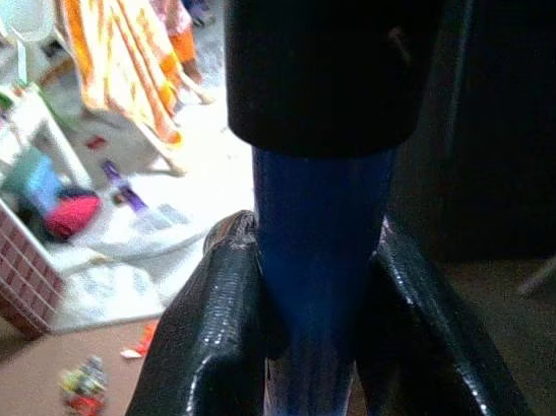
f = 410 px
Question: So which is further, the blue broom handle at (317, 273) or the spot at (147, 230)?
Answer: the spot at (147, 230)

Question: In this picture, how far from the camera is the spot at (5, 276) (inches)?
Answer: ~36.9 inches

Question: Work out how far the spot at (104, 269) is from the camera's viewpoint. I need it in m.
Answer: ~1.183 meters

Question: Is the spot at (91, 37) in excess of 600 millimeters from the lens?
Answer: yes

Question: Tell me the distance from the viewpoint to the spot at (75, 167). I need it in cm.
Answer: ~142.6 centimeters

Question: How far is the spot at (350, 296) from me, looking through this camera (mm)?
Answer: ~69 millimeters

